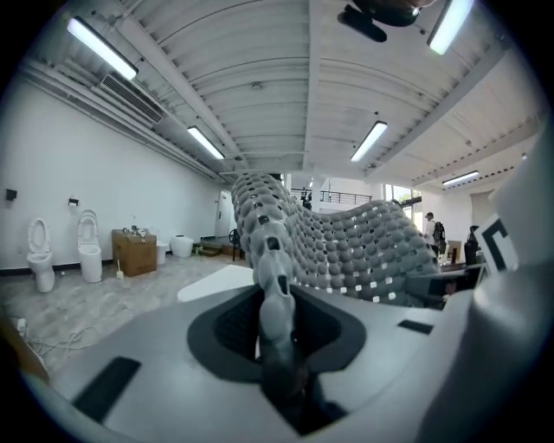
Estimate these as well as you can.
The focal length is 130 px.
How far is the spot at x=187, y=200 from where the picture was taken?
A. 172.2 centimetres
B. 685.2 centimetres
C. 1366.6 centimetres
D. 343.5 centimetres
D
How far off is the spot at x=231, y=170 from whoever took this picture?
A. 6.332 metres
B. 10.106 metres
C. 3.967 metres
C
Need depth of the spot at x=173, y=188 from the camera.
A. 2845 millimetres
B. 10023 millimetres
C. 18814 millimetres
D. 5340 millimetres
A
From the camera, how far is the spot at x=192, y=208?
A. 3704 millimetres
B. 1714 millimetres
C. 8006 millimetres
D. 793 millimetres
A
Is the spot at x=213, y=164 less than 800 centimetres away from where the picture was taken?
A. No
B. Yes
B
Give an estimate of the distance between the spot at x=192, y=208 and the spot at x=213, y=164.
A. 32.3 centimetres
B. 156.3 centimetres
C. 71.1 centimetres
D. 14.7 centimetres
B
